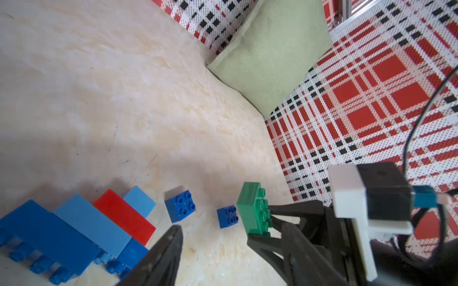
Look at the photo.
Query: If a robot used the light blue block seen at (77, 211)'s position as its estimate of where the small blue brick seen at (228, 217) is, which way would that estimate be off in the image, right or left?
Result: Left.
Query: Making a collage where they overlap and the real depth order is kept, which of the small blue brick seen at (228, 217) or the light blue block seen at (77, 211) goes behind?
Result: The small blue brick.
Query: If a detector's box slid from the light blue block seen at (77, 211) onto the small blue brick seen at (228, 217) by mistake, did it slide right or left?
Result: Right.
